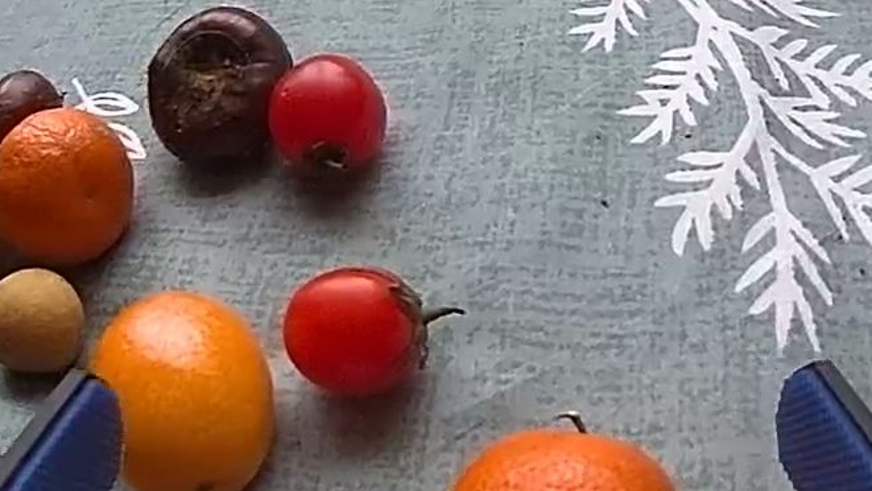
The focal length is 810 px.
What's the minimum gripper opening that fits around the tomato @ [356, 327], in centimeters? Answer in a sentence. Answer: The breadth of the tomato @ [356, 327] is about 2.8 centimeters.
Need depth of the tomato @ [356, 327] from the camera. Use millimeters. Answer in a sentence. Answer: From where the picture was taken, the tomato @ [356, 327] is about 149 millimeters away.
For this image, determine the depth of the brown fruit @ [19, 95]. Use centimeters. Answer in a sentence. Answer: The camera sees the brown fruit @ [19, 95] at a depth of 20.1 centimeters.
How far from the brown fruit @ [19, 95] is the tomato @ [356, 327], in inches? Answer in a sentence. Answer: The brown fruit @ [19, 95] lies at a distance from the tomato @ [356, 327] of about 4.8 inches.
